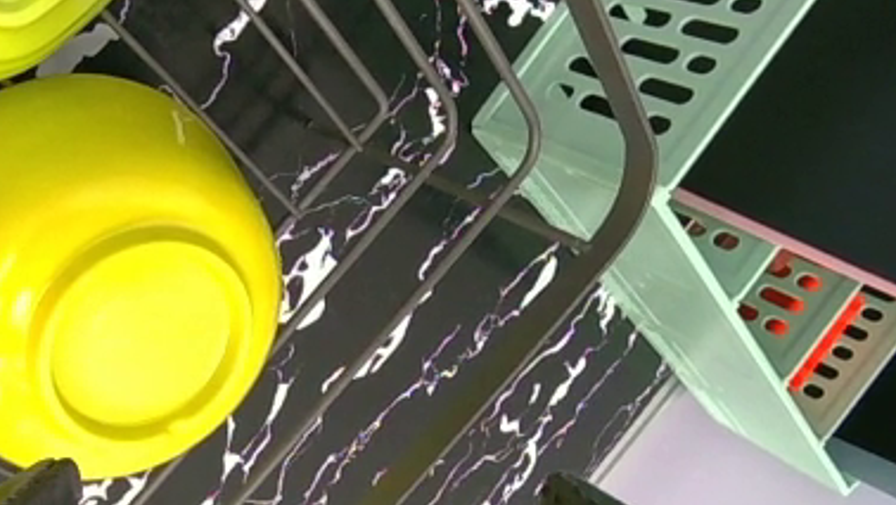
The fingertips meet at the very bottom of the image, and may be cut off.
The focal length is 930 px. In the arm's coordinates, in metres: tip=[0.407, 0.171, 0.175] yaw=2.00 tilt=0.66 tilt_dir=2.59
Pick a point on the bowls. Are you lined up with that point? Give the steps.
Bowls: pixel (77, 276)
Where the gripper would land if lowered straight down: (94, 291)
Offset right in the picture ≈ -0.005 m
Offset up in the picture ≈ 0.004 m
Picture right, in the arm's axes = (cos(yaw), sin(yaw)) = (cos(2.00), sin(2.00)) = (-0.416, 0.909)
Picture up, in the arm's axes = (-sin(yaw), cos(yaw)) = (-0.909, -0.416)
Move = offset right × picture right + offset up × picture up = -0.005 × (-0.416, 0.909) + 0.004 × (-0.909, -0.416) = (-0.002, -0.006) m
New position = tip + move = (0.407, 0.171) + (-0.002, -0.006) = (0.405, 0.165) m
Distance to move = √((-0.002)² + (-0.006)²) = 0.006 m
Lined up (within 0.02 m)? 0.006 < 0.02, so yes
